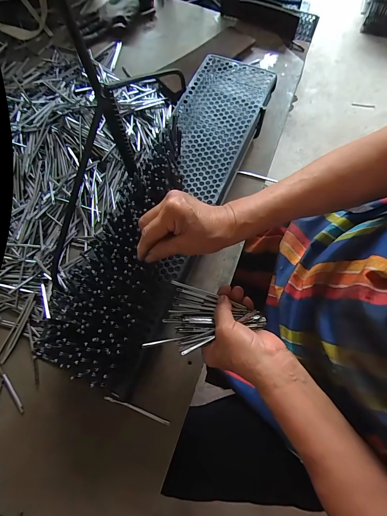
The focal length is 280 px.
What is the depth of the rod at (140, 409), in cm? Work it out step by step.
Opposite edges: (105, 396), (170, 424)
Physical size ≈ 10.6 cm
Apparent size = √((170 - 105)² + (424 - 396)²) = 71 px
Distance = focal length · physical size / apparent size = 280 · 10.6 / 71 = 41.8 cm
